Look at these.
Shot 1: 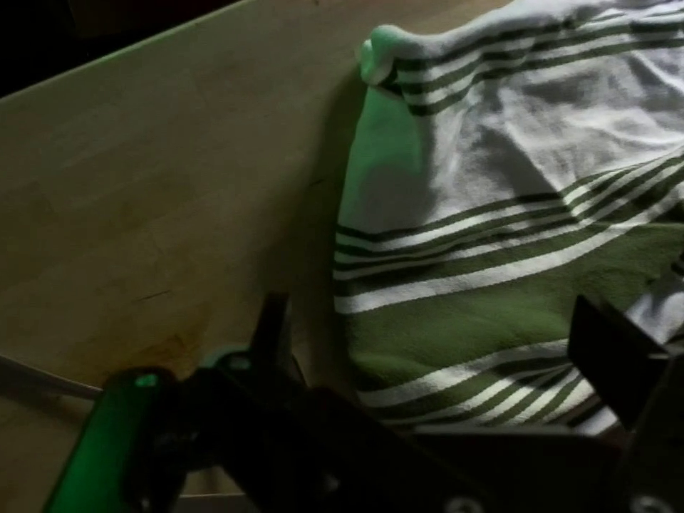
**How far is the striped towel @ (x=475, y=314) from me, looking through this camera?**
14.1 inches

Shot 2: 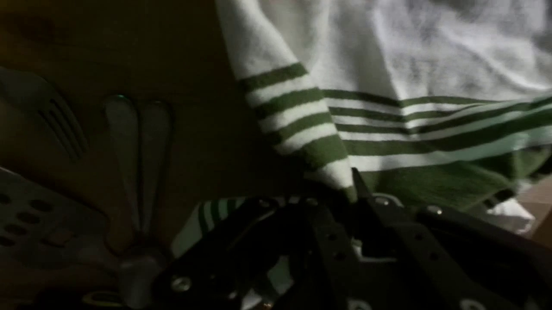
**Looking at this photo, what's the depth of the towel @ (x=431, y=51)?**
8.2 inches

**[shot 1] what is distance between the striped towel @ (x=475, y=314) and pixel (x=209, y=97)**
8.7 inches

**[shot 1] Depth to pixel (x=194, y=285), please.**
12.7 inches

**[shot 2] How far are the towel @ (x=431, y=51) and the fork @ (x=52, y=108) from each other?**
10.0 inches

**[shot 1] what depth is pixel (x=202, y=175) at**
12.3 inches

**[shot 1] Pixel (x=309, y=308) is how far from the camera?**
13.7 inches

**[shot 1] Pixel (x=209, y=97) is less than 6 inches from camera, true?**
no

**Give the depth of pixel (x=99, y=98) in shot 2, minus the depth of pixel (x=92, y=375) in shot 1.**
-4.0 inches

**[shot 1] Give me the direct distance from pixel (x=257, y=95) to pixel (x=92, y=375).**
7.8 inches

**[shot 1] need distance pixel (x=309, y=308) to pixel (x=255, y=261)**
1.9 inches

